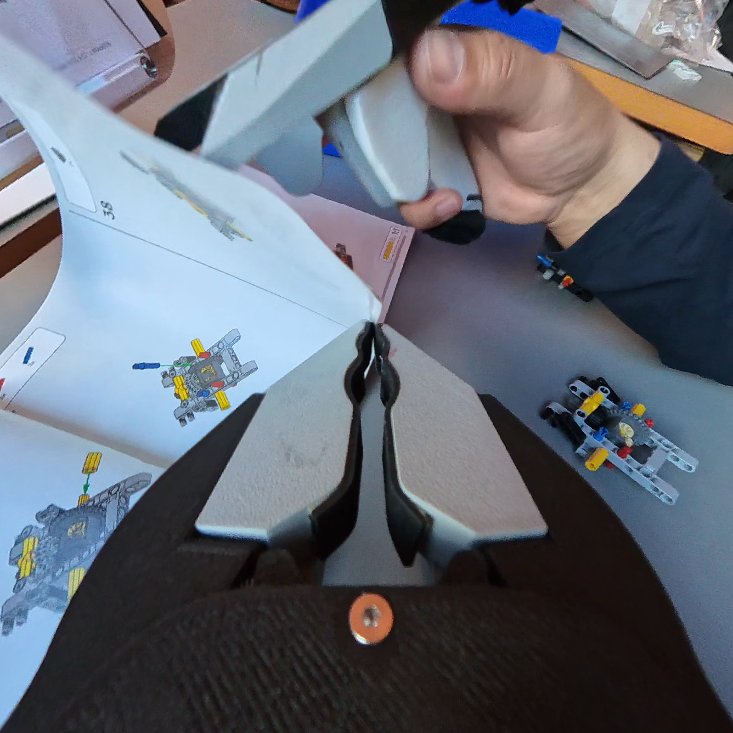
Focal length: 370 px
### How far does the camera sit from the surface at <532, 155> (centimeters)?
That's 15.6 cm.

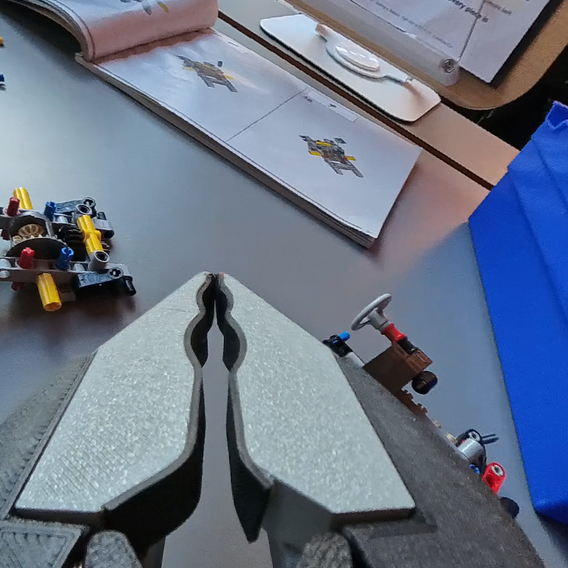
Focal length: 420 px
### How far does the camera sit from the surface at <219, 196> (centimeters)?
That's 28.9 cm.

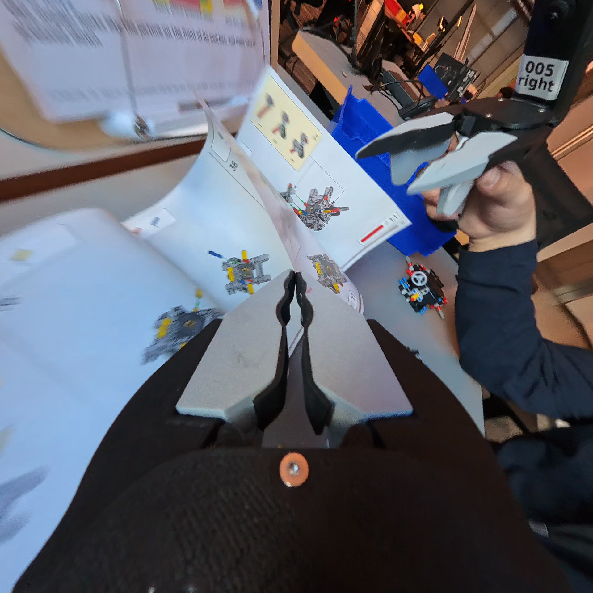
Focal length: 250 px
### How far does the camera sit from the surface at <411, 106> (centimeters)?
That's 76.2 cm.

